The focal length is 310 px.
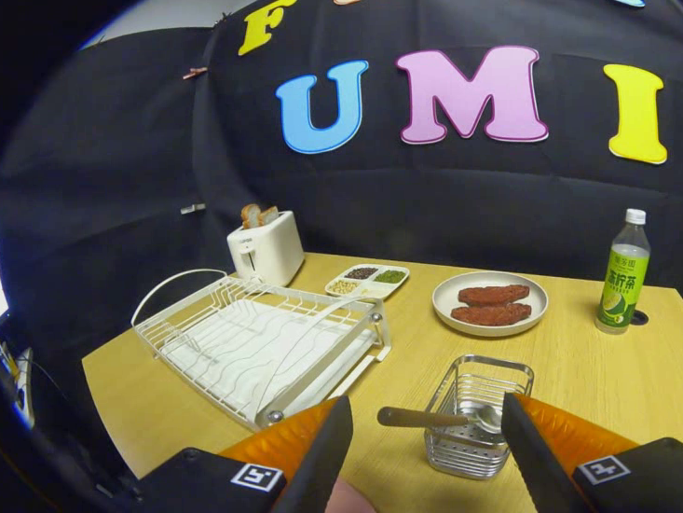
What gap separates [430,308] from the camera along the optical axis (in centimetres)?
51.3

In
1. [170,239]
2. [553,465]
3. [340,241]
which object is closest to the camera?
[553,465]

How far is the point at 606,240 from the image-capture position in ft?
1.632

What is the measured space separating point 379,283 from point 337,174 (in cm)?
38.8

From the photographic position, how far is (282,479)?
6.8 cm

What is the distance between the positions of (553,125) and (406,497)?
76.6 cm

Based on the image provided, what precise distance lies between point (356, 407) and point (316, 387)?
6.2 centimetres

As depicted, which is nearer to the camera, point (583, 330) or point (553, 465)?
point (553, 465)

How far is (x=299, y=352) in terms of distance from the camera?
0.449m

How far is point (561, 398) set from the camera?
23.3 cm

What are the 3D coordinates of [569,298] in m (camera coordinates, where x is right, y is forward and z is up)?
(0.408, 0.435, -0.083)

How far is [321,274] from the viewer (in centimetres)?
74.5

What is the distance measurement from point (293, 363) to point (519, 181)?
0.610 m

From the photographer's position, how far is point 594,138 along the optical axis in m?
0.444

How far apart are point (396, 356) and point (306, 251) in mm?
627

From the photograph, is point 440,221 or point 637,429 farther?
point 440,221

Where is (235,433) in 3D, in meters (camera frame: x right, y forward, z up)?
(-0.146, 0.292, -0.229)

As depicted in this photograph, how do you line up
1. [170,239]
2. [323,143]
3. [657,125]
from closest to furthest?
1. [657,125]
2. [323,143]
3. [170,239]

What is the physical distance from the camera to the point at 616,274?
0.287m

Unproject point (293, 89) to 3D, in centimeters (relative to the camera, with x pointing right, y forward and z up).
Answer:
(-18.8, 79.1, 57.4)

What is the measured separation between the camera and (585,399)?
21.6cm

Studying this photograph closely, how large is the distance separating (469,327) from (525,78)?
0.623 meters
